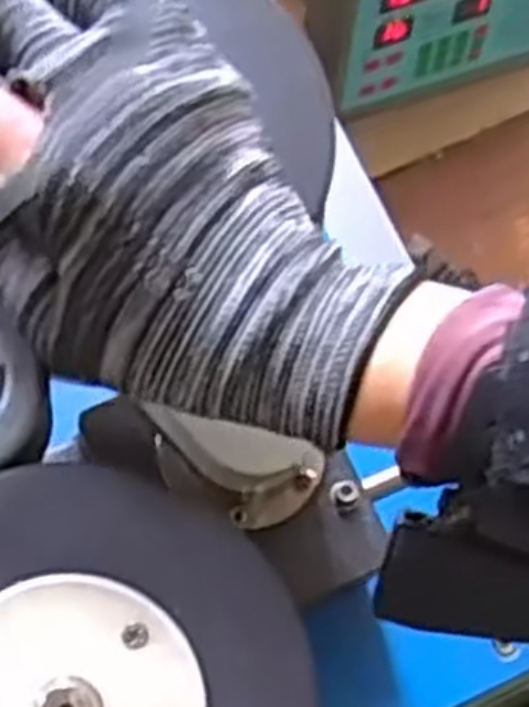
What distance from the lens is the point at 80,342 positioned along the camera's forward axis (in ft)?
0.937

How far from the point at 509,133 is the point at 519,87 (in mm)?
38

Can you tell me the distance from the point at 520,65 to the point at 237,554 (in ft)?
2.367

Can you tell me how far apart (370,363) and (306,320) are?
0.065ft

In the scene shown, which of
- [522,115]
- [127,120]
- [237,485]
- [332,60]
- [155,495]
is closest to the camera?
[127,120]

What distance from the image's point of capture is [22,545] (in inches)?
11.43

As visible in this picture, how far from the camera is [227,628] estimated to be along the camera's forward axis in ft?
0.953

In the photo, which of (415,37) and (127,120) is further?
(415,37)

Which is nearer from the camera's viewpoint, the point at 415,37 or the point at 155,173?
the point at 155,173

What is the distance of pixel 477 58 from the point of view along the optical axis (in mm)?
899

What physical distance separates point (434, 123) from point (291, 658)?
676 mm

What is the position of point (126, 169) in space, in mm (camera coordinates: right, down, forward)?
(-33, -43, 271)

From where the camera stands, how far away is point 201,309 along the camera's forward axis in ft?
0.915

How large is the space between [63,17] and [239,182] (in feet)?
0.198

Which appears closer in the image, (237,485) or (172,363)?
(172,363)

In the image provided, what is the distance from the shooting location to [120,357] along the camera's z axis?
0.936 feet

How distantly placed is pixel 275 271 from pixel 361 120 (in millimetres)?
636

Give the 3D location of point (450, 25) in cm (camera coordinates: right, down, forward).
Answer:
(13.3, -23.5, 84.7)

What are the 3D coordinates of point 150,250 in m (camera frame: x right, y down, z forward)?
(-0.028, -0.025, 0.273)

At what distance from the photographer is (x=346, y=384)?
0.903 feet

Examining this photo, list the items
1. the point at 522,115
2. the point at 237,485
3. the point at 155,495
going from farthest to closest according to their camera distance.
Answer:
the point at 522,115 → the point at 237,485 → the point at 155,495

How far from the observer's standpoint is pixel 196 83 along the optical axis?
0.949 ft

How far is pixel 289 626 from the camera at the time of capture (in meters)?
0.294
